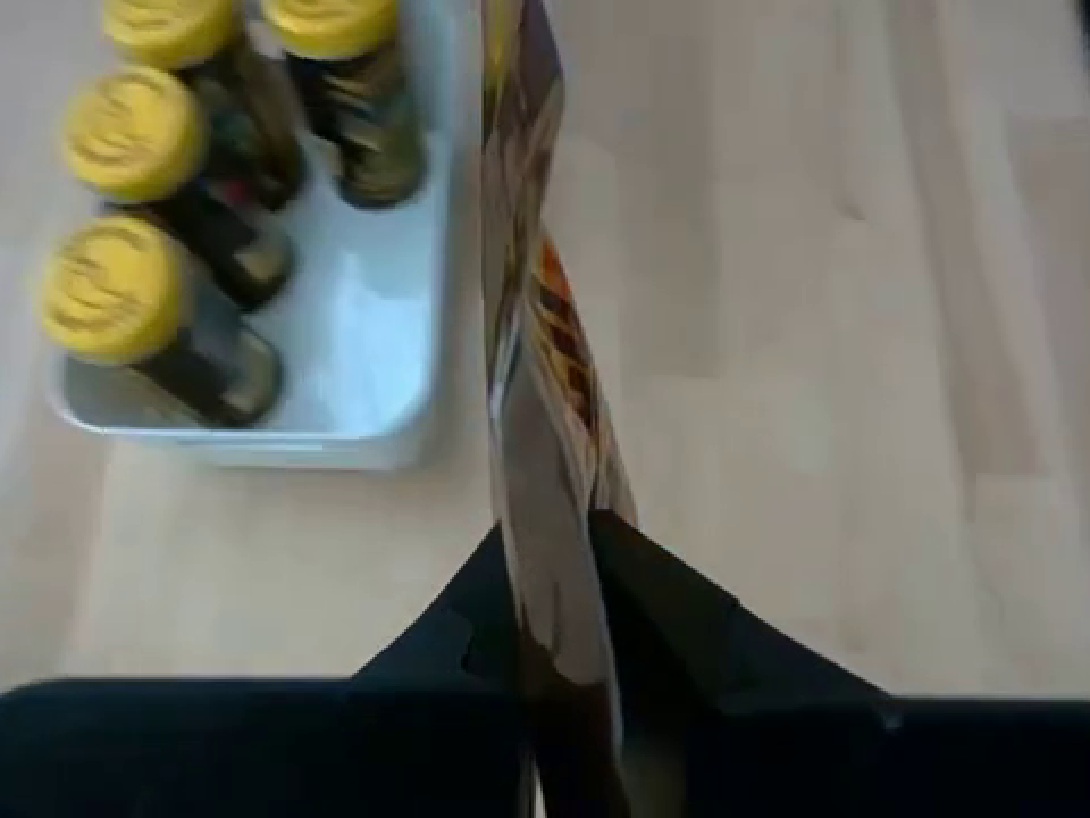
<question>How wide is the yellow lid at (137, 121), so I know how far to open the claw? No need to be exact.</question>
<answer>5 cm</answer>
<question>Depth-wise, which is further back, the white tray at (348, 321) or the yellow lid at (137, 121)?</question>
<answer>the white tray</answer>
